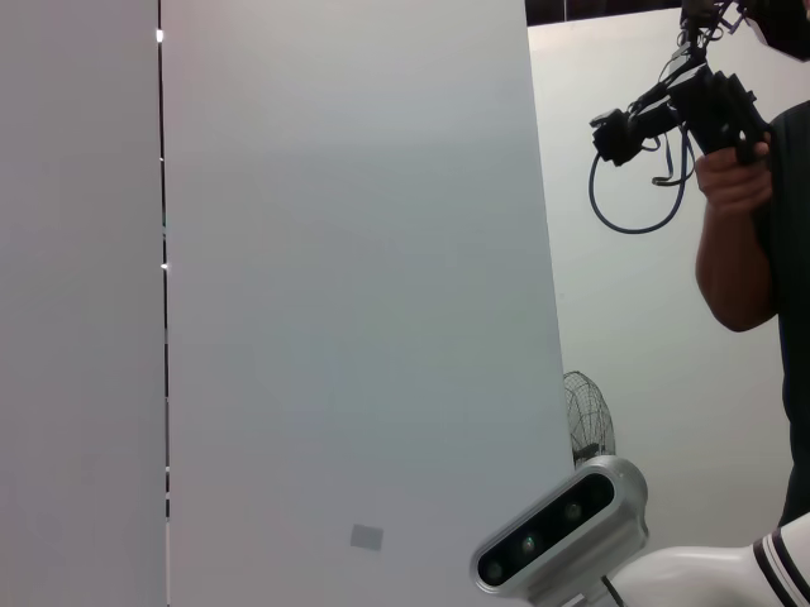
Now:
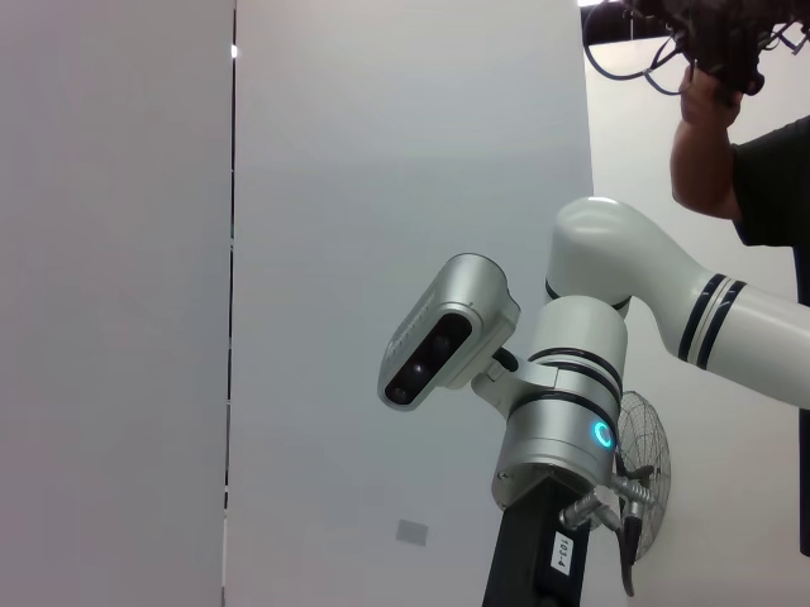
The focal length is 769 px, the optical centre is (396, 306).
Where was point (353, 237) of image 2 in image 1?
[294, 228]
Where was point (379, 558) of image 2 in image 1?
[332, 565]
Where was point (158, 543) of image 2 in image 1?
[93, 565]
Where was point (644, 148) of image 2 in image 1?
[582, 129]
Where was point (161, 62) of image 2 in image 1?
[78, 44]
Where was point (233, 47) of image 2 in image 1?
[158, 31]
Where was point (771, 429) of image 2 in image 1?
[710, 403]
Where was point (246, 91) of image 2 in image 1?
[173, 75]
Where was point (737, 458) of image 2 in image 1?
[678, 433]
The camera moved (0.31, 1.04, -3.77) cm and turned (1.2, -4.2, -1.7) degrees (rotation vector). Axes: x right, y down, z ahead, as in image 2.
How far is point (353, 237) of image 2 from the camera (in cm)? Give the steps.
Same point in image 1: (294, 228)
Lens distortion: small
Without the rotation = (294, 228) rotated by (-1.2, 4.2, 1.7) degrees = (353, 243)
Shift in y = 243 - 237 = 6 px, too small to triangulate
Estimated depth ~ 88.4 cm
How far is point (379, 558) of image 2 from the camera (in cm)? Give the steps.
Same point in image 1: (332, 565)
Lens distortion: small
Without the rotation = (332, 565) rotated by (-1.2, 4.2, 1.7) degrees = (380, 581)
Shift in y = 581 - 558 = 23 px
Pixels from centre = 581 - 306 = 275 px
Depth = (focal length * move down - pixels from centre * move ahead) / shift = (769 * 1.04 - 275 * (-3.77)) / 23 = (799.76 - (-1036.75)) / 23 = 1836.51 / 23 = 79.8 cm
